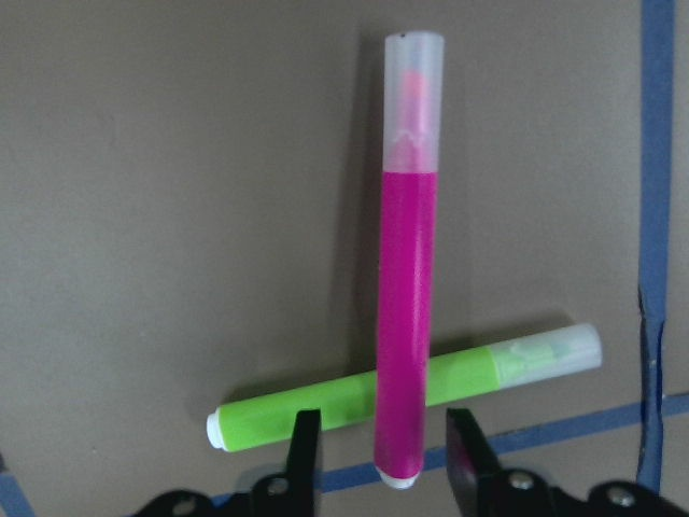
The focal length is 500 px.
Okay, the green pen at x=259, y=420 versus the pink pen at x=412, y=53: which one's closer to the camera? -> pink pen
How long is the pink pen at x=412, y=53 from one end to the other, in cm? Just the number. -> 13
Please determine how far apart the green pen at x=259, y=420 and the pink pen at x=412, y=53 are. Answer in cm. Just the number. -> 12
